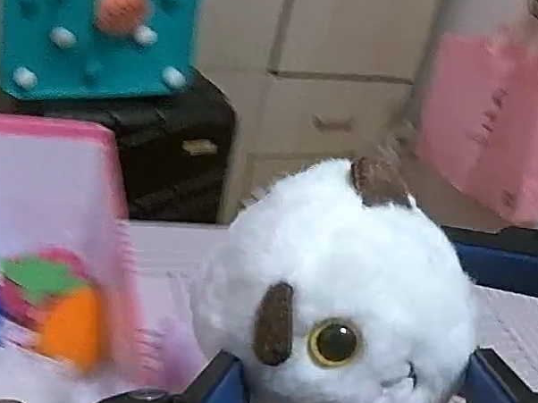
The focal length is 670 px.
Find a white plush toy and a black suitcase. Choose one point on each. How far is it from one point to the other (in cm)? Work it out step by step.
White plush toy: at (341, 298), depth ≈ 14.2 cm
Black suitcase: at (172, 141), depth ≈ 98.8 cm
Gap across the image ≈ 29.7 cm
Depth gap = 98.8 − 14.2 = 84.6 cm
Straight-line distance = √(gap across the image² + depth gap²) = √(29.7² + 84.6²) = 89.7 cm
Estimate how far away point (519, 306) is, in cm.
55.8
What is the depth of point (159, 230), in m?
0.50
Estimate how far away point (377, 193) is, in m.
0.16
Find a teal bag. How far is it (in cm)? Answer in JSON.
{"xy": [93, 20], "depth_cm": 85.5}
